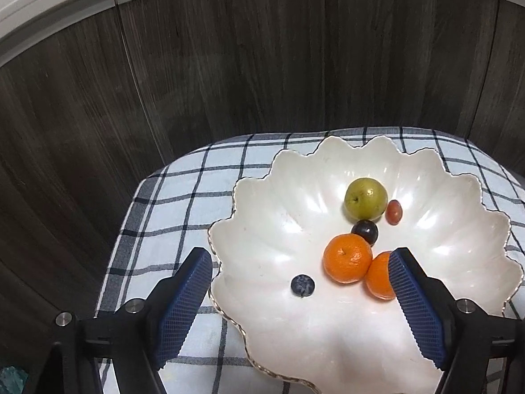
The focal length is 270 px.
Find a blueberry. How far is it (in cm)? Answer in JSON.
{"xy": [303, 284], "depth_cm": 23.8}
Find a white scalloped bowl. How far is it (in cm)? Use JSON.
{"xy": [460, 232], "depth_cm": 26.0}
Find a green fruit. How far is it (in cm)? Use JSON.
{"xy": [366, 199], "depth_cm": 28.0}
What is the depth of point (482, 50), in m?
0.361
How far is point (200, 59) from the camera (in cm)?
42.2
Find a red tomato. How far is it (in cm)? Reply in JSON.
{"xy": [393, 211], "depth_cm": 29.8}
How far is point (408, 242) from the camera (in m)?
0.282
